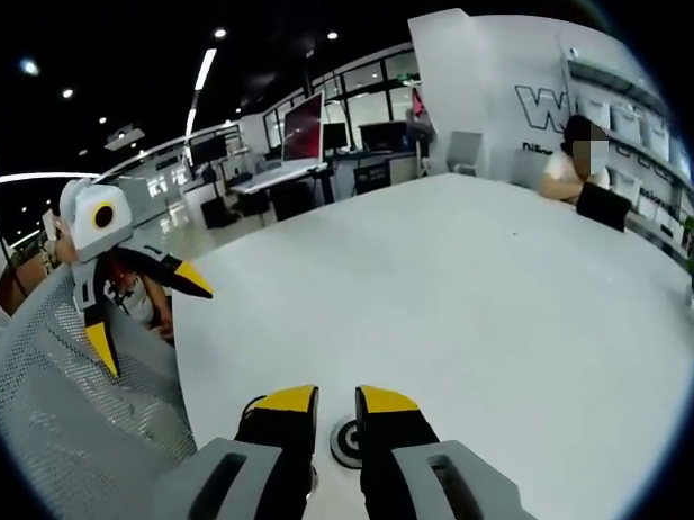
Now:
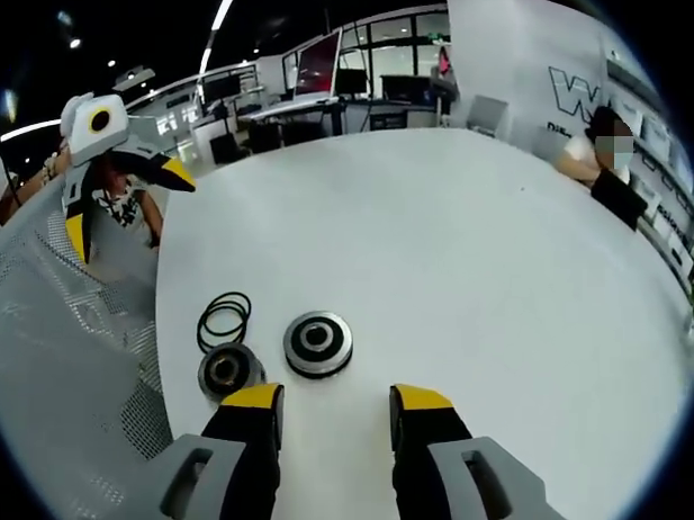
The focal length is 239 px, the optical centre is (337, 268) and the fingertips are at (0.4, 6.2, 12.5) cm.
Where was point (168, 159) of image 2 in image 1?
[177, 259]
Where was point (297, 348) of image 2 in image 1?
[342, 443]
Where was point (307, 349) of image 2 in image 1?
[348, 446]
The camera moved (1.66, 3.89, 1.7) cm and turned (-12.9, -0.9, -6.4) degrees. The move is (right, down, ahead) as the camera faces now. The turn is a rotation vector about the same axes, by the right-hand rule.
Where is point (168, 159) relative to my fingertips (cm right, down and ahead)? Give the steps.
In image 1: (177, 259)
Lens distortion: too large to triangulate
Depth by eye: about 18.5 cm
Right of the camera: about -17.9 cm
Down from the camera: about -11.6 cm
Offset = (right, down, depth) - fingertips = (-17.9, -11.6, 18.5) - (0.4, 6.2, 12.5) = (-18.3, -17.8, 6.0) cm
Would the fingertips close on that exact spot? no
